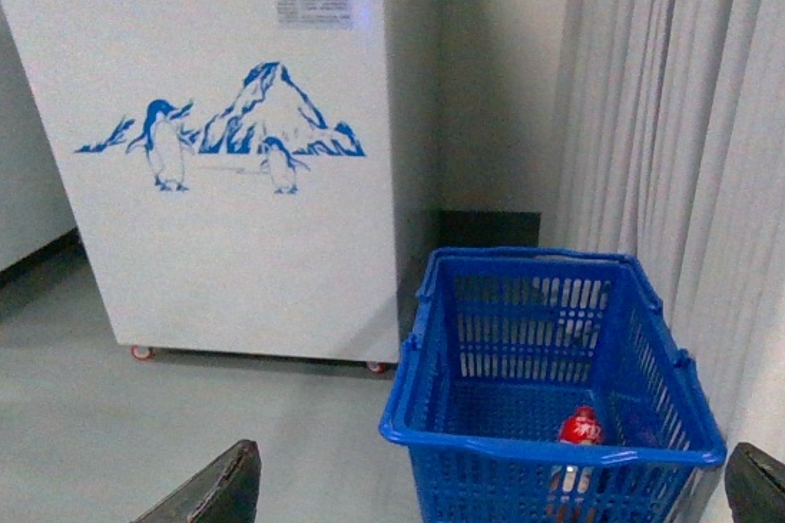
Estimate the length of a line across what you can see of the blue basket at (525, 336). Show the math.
Physical span ≈ 30.7 cm
Edges: (390, 395), (715, 424)
Span in the image = √((715 − 390)² + (424 − 395)²) = 326 px
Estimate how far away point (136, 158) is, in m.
0.80
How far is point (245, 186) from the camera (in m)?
0.81
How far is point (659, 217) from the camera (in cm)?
67.4
